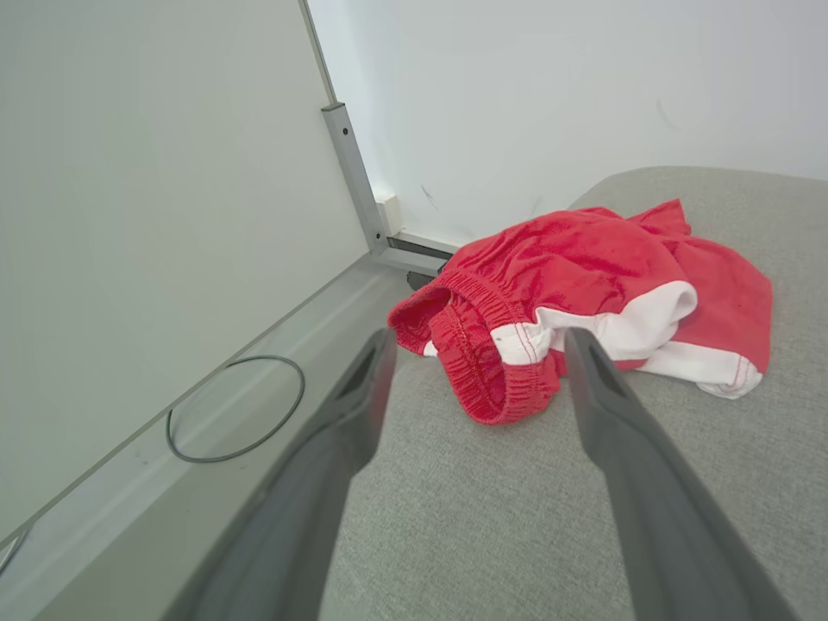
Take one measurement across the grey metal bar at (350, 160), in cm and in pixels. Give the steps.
Physical size ~ 28.4 cm
Endpoints: (332, 104), (381, 253)
Size in pixels = sqrt((381 - 332)**2 + (253 - 104)**2) = 157 px
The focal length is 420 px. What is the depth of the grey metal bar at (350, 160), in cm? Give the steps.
Distance from the camera = focal length * physical size / size in pixels = 420 * 28.4 / 157 = 76.0 cm
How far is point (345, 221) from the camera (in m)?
0.803
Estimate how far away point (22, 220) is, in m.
0.436
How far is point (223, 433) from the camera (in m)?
0.733
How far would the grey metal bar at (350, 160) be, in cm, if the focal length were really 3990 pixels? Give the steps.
Distance from the camera = focal length * physical size / size in pixels = 3990 * 28.4 / 157 = 721.8 cm
